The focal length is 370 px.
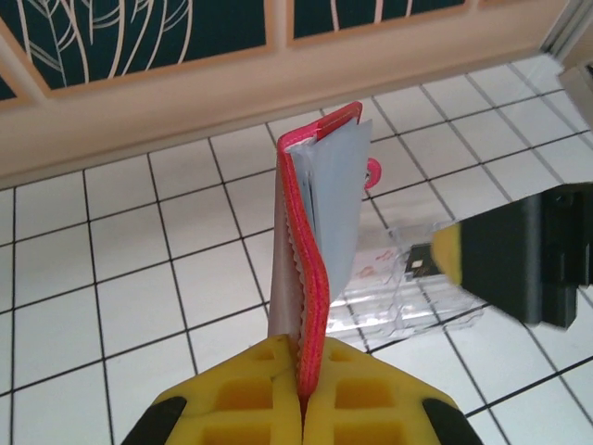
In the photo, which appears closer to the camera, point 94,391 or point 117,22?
point 94,391

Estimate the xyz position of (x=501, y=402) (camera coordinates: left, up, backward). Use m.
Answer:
(-0.235, -0.202, -0.412)

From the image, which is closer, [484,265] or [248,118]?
[484,265]

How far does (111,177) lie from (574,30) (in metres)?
0.91

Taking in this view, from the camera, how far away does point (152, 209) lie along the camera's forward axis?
53.4 centimetres

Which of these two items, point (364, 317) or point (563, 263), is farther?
point (364, 317)

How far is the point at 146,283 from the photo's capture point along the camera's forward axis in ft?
1.56

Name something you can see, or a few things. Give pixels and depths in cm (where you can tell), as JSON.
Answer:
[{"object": "pale card", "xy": [370, 269], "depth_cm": 42.6}, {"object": "wallet", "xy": [315, 241]}]

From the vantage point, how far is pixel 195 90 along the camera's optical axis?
571 millimetres

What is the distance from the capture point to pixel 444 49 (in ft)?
2.24

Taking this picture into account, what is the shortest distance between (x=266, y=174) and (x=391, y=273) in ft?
0.81

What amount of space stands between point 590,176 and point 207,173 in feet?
1.99

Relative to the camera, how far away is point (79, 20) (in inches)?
17.22

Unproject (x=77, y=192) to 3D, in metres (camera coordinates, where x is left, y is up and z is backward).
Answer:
(0.326, 0.048, -0.546)

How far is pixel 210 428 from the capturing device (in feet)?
0.19

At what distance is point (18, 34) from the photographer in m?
0.43

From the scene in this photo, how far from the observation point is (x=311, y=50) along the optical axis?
585 mm

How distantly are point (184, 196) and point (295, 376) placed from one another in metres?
0.51
